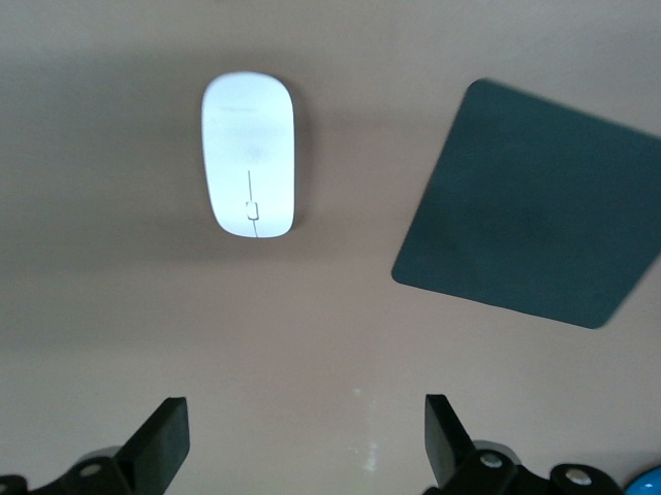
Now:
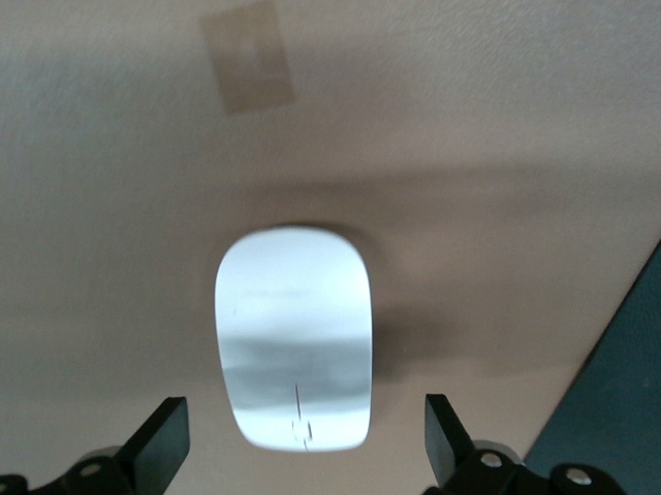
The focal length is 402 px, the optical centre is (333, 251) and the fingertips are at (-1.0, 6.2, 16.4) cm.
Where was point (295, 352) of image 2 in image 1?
[249, 148]
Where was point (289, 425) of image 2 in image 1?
[244, 204]
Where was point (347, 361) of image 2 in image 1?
[279, 157]
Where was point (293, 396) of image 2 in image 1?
[247, 181]
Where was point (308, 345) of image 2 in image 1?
[257, 143]
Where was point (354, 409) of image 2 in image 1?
[284, 196]
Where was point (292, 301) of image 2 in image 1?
[248, 115]
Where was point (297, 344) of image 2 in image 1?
[251, 142]
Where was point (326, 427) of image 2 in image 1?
[267, 210]
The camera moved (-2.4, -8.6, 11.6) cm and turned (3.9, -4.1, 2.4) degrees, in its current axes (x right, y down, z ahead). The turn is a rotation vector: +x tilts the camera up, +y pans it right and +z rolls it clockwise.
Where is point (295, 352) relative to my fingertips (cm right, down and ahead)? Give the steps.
Match in image 1: (249, 148)
Lens distortion: small
Corrected for the turn = (249, 148) rotated by (-3.9, 4.1, -2.4) degrees = (276, 181)
Shift in y = 181 - 352 = -171 px
Pixels from centre = 181 - 251 = -70 px
Depth = (focal length * move down - pixels from centre * move ahead) / shift = (402 * (-8.6) - (-70) * 11.6) / (-171) = (-3457.2 - (-812)) / (-171) = -2645.2 / (-171) = 15.5 cm
Right of the camera = (x - centre x) * depth / focal length = (295 - 333) * 15.5 / 402 = -1.5 cm
Down from the camera = (y - centre y) * depth / focal length = (352 - 251) * 15.5 / 402 = 3.9 cm
From the fingertips = (right, down, depth) - fingertips = (-1.5, 3.9, 15.5) - (-1.0, 6.2, 16.4) = (-0.5, -2.3, -0.9) cm
Would closing now pinch that exact spot? no
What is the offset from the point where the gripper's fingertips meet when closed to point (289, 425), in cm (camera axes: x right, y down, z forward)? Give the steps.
Match in image 1: (244, 204)
Lens distortion: small
Corrected for the turn = (244, 204) rotated by (-3.9, 4.1, -2.4) degrees = (273, 235)
Shift in y = 235 - 425 = -190 px
Pixels from centre = 235 - 251 = -16 px
Depth = (focal length * move down - pixels from centre * move ahead) / shift = (402 * (-8.6) - (-16) * 11.6) / (-190) = (-3457.2 - (-185.6)) / (-190) = -3271.6 / (-190) = 17.2 cm
Right of the camera = (x - centre x) * depth / focal length = (289 - 333) * 17.2 / 402 = -1.9 cm
Down from the camera = (y - centre y) * depth / focal length = (425 - 251) * 17.2 / 402 = 7.4 cm
From the fingertips = (right, down, depth) - fingertips = (-1.9, 7.4, 17.2) - (-1.0, 6.2, 16.4) = (-0.9, 1.2, 0.8) cm
Would closing now pinch that exact spot? maybe
